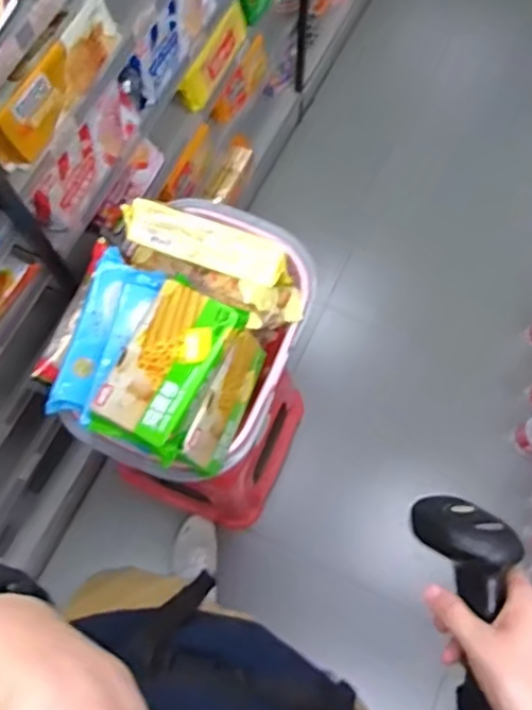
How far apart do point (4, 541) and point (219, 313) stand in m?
0.93

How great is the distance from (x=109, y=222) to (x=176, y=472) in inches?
18.43

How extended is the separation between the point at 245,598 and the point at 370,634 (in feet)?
1.36

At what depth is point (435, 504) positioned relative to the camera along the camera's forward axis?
57.2 cm

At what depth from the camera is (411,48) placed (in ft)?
7.13

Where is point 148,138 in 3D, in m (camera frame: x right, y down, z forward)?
(-0.210, -0.387, 1.171)

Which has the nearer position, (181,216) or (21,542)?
(181,216)

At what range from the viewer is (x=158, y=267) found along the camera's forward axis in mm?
986

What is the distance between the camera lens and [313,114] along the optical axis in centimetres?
195.8

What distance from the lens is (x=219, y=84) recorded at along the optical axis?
1.28 metres

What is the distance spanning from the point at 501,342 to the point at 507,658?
1536 mm

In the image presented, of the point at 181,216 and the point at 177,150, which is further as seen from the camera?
the point at 177,150

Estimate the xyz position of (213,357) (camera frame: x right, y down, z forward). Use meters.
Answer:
(-0.064, 0.002, 0.824)

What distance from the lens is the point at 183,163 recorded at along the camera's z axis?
130.8 cm

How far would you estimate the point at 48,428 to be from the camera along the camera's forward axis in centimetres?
130.4

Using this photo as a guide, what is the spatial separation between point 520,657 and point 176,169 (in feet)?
3.48

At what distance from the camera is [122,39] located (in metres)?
0.90

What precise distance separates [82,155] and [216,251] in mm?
249

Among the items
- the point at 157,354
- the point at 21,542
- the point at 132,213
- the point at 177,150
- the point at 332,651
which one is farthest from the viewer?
the point at 332,651

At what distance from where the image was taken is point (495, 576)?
0.53 m

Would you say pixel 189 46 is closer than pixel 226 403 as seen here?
No

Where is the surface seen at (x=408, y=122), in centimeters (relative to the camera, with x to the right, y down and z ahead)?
(49.5, -80.9, 225.9)

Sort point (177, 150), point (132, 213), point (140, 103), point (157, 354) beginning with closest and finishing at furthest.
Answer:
point (157, 354) < point (132, 213) < point (140, 103) < point (177, 150)
